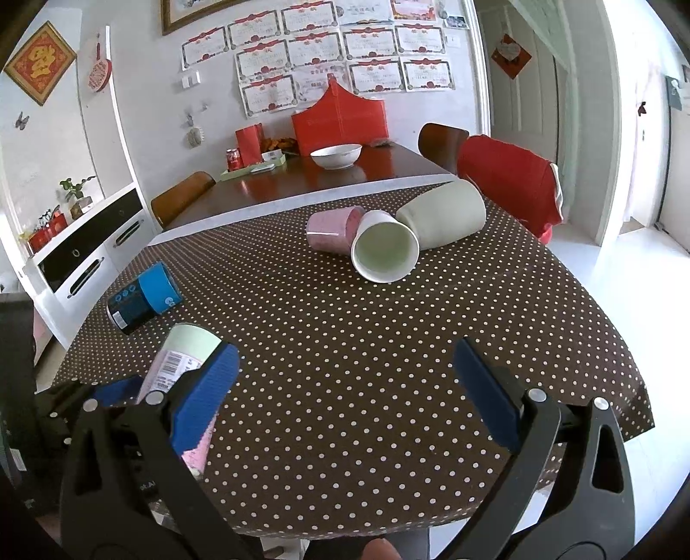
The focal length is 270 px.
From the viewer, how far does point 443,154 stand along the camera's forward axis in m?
0.927

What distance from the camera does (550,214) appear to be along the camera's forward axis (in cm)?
39.7

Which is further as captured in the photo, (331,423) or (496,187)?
(496,187)

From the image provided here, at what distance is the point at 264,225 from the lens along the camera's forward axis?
518mm

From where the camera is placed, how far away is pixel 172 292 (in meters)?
0.310

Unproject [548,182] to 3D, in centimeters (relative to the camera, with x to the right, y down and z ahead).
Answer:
(39.7, -16.5, 39.2)

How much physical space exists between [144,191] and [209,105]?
712 millimetres

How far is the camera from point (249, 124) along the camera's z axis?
1191 millimetres

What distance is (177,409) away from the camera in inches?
2.39

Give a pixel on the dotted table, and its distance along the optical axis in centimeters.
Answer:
(345, 326), 26.6 centimeters

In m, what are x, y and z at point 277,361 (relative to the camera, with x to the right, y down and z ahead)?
(-0.066, 0.092, 0.240)

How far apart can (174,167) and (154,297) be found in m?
1.375

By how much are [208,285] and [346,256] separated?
0.215 meters

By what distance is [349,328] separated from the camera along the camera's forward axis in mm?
264

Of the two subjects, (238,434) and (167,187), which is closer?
(238,434)

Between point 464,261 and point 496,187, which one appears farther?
point 496,187

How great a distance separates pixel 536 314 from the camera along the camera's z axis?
0.733 ft

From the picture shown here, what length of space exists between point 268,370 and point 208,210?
636 mm
